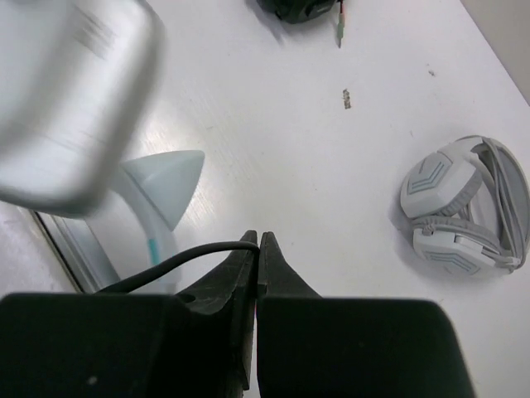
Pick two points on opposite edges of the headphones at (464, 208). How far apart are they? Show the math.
Actual size ≈ 18.4 cm
Opposite edges: (464, 138), (464, 274)
Size in the image = 274 - 138 = 136 px
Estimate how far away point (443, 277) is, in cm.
46.8
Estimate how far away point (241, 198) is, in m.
0.420
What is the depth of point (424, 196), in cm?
40.1
